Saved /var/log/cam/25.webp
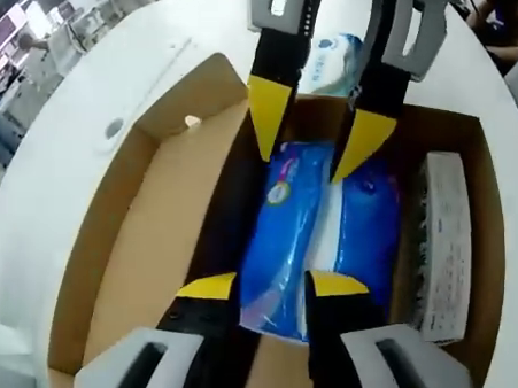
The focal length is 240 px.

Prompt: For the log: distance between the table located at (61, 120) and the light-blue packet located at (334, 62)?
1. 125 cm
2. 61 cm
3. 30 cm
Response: 2. 61 cm

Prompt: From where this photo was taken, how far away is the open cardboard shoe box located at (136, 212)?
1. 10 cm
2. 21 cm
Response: 2. 21 cm

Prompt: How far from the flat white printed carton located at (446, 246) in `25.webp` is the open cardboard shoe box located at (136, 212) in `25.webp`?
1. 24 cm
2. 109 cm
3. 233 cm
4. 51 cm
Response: 1. 24 cm

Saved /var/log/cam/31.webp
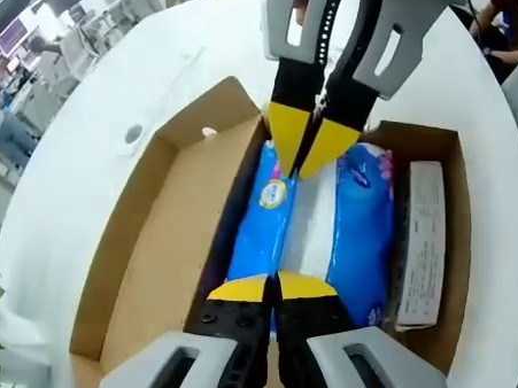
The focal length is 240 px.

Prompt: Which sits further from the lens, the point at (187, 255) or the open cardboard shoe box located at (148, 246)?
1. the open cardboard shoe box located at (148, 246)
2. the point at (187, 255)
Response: 1. the open cardboard shoe box located at (148, 246)

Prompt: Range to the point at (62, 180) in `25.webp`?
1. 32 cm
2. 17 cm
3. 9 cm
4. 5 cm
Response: 1. 32 cm

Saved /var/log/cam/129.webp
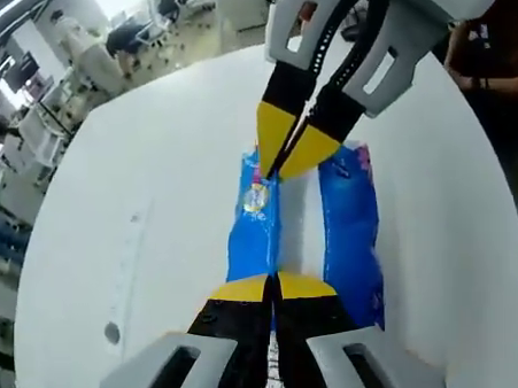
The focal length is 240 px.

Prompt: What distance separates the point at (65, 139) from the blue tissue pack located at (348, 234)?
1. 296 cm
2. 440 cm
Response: 1. 296 cm

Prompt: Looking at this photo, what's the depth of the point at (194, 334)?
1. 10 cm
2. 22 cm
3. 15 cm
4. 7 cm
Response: 4. 7 cm

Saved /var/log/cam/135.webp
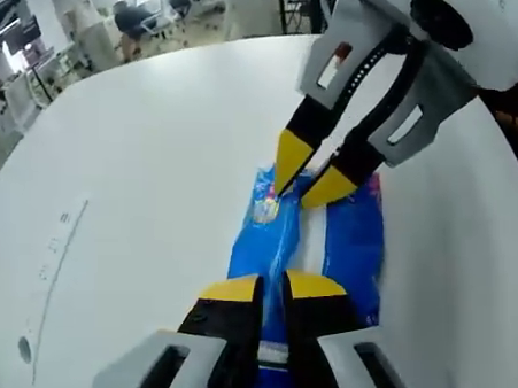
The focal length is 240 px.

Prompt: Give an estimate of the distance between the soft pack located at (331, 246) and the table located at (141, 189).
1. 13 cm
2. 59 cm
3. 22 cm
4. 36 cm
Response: 3. 22 cm

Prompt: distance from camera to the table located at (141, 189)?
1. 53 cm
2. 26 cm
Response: 2. 26 cm

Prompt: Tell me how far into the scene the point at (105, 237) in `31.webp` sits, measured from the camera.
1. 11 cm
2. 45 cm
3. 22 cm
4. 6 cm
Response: 3. 22 cm

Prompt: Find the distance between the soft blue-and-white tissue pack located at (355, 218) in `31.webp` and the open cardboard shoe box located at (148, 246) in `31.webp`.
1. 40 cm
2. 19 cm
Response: 2. 19 cm

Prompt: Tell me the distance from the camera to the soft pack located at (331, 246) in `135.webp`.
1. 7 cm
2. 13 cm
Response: 2. 13 cm

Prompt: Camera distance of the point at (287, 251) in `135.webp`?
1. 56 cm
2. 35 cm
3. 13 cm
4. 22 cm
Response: 3. 13 cm

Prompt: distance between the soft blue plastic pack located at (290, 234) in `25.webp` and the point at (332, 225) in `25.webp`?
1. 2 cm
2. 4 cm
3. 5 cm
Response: 1. 2 cm

